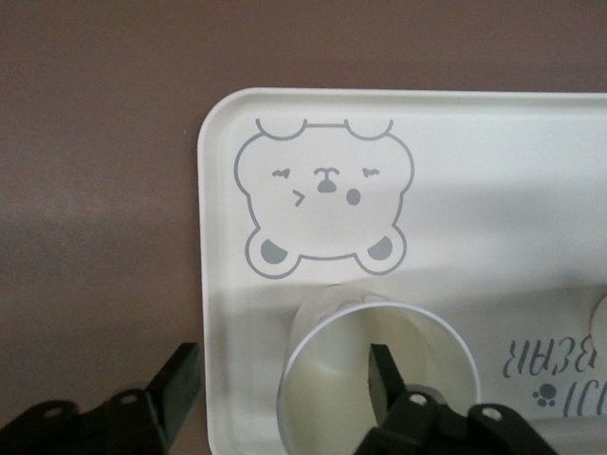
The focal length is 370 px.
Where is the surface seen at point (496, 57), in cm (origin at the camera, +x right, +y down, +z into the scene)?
(11.4, -10.5, 21.9)

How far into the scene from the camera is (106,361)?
208 mm

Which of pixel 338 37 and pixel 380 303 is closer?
pixel 380 303

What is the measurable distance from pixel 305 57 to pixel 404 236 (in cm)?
11.8

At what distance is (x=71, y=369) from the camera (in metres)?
0.206

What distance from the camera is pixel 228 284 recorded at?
0.208 metres

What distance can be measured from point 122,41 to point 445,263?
223 millimetres

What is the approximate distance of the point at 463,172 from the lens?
0.719ft

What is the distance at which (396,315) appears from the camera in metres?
0.210

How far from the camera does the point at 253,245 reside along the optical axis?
8.23 inches

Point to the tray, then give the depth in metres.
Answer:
(531, 238), 0.225 metres

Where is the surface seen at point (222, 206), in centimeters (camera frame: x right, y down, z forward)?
(-4.7, -1.4, 20.6)

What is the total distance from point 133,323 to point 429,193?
187 millimetres

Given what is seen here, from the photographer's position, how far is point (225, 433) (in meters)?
0.209

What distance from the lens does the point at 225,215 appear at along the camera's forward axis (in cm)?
20.6

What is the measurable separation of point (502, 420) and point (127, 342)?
19.0cm

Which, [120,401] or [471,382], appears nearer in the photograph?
[120,401]

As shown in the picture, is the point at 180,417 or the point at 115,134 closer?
the point at 180,417
